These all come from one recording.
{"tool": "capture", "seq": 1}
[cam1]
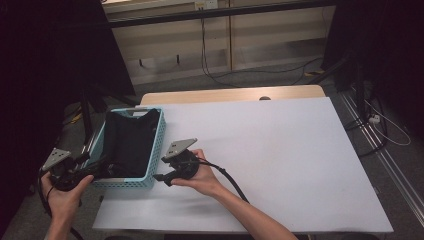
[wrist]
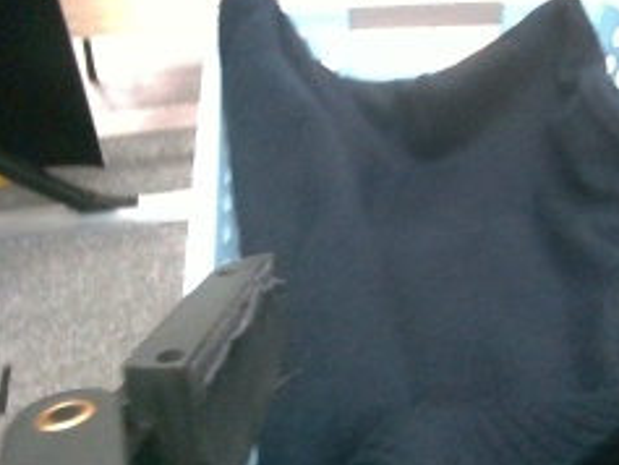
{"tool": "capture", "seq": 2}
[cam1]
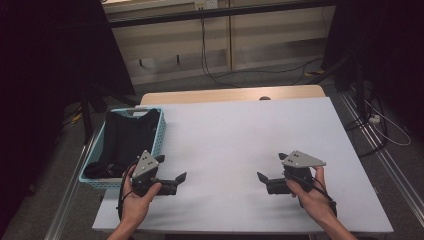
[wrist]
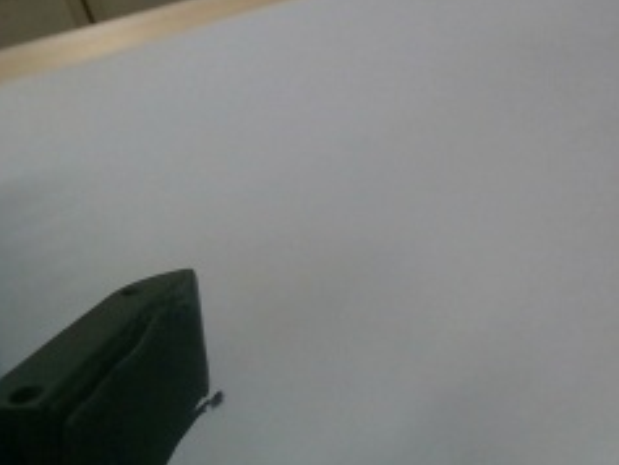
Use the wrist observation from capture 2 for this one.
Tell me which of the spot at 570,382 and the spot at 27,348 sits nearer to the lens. the spot at 570,382
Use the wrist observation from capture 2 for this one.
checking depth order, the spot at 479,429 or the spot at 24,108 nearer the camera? the spot at 479,429
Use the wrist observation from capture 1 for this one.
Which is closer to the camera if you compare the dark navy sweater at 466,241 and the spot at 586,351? the spot at 586,351
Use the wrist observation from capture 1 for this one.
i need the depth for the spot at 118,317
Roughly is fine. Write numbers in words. one thousand one hundred fourteen millimetres
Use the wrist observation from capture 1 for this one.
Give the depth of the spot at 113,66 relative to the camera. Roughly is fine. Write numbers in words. one thousand eight hundred forty-seven millimetres
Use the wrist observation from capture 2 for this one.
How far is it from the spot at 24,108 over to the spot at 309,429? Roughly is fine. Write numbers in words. two hundred sixty-five millimetres
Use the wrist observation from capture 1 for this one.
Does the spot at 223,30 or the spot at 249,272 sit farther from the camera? the spot at 223,30
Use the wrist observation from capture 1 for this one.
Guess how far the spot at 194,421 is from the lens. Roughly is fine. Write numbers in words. seventy-four millimetres
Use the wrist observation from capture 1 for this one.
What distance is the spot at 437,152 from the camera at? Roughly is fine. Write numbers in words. two hundred ninety millimetres
